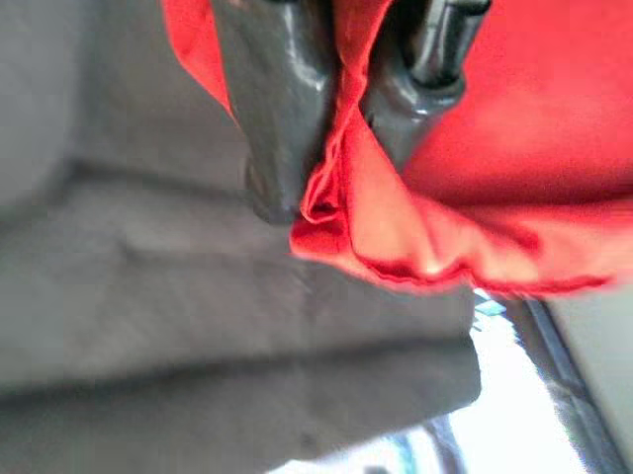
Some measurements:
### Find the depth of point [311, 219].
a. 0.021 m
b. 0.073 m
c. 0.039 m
b.

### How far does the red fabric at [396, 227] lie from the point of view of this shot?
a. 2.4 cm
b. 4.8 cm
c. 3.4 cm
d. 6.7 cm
d.

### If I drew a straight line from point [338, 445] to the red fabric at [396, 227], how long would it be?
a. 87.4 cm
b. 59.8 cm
a.

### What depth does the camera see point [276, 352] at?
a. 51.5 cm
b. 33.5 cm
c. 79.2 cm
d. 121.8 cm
c.

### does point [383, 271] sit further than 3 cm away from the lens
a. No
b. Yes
b.

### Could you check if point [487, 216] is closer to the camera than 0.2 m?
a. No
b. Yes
b.

